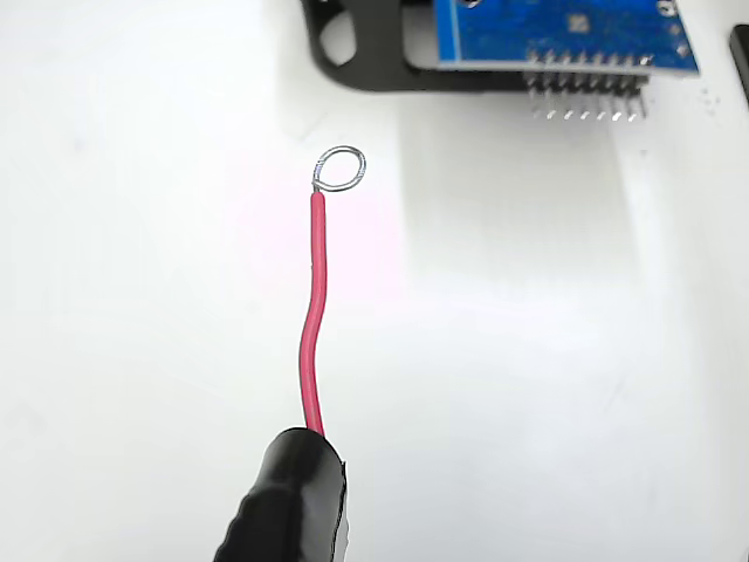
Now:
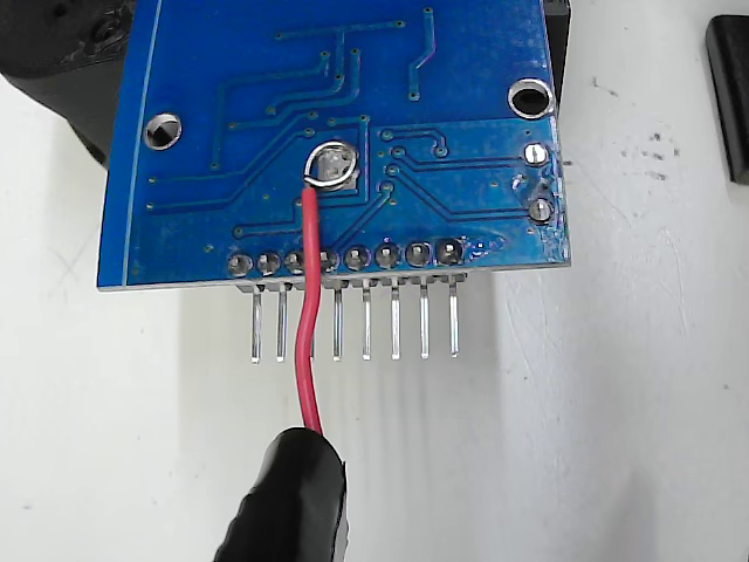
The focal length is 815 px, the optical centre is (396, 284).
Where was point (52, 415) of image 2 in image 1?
[284, 234]
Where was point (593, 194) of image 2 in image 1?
[671, 118]
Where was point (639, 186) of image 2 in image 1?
[697, 117]
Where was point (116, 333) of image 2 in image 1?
[346, 179]
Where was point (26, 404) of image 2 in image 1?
[258, 228]
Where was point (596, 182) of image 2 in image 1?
[671, 112]
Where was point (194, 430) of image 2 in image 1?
[413, 240]
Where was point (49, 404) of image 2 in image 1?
[282, 227]
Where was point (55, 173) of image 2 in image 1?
[284, 80]
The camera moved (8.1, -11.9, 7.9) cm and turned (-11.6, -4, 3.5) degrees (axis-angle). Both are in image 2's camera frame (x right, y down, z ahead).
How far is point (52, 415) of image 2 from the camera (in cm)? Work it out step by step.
In image 1: (284, 234)
Lens distortion: too large to triangulate
Depth by eye ≈ 22.2 cm
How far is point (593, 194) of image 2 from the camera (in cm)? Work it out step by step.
In image 1: (671, 118)
Lens distortion: too large to triangulate
Depth by eye ≈ 21.7 cm
